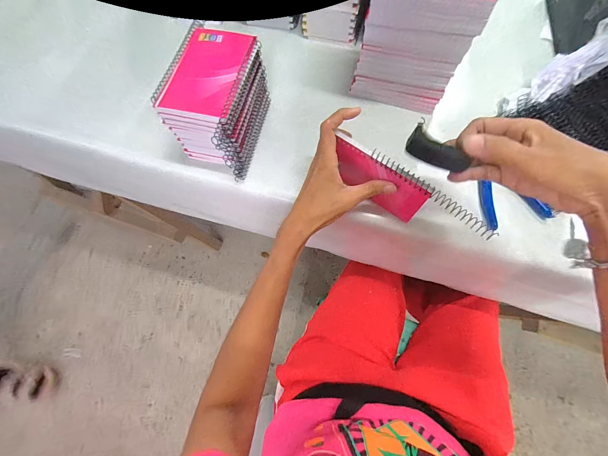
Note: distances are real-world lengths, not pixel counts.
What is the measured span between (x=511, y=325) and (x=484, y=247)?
916mm

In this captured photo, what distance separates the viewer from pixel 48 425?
0.916 m

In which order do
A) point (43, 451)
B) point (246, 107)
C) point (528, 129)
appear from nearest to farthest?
1. point (528, 129)
2. point (246, 107)
3. point (43, 451)

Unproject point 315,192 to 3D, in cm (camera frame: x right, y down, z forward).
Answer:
(1.4, -4.1, 32.1)

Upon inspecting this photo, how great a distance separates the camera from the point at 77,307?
1053mm

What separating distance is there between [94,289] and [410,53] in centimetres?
127.6

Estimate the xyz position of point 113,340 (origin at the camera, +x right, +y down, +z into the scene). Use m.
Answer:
(-0.699, 0.413, 1.011)

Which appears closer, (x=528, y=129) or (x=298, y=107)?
(x=528, y=129)

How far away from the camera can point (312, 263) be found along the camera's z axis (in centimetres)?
113.9

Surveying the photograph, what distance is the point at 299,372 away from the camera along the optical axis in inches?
16.71

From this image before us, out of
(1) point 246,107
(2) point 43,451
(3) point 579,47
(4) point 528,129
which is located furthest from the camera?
(2) point 43,451

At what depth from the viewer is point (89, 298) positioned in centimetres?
105.7

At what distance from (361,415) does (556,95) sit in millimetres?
531

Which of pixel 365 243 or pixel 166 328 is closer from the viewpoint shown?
pixel 365 243

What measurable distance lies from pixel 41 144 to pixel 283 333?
865 mm

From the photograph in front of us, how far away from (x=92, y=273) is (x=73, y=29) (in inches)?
35.39

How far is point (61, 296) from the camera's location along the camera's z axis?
1.051 meters

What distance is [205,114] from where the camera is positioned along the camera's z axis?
0.298 metres

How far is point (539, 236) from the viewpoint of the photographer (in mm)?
356

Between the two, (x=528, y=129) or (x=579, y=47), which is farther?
(x=579, y=47)

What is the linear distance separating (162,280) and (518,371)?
4.493 feet

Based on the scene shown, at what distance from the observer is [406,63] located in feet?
1.244

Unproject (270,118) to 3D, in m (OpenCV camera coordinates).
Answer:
(-0.052, -0.169, 0.424)
